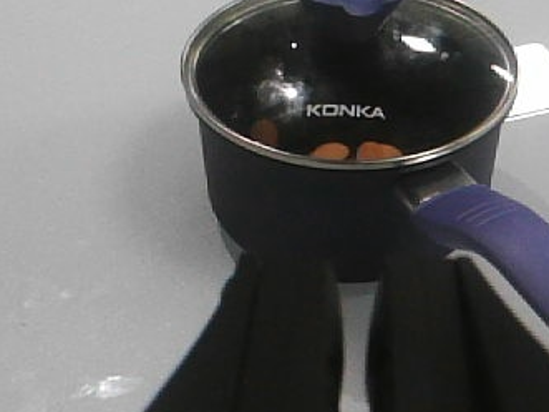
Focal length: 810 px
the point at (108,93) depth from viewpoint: 55.7 cm
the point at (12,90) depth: 56.5 cm
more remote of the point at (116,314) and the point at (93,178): The point at (93,178)
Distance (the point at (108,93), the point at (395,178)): 26.5 cm
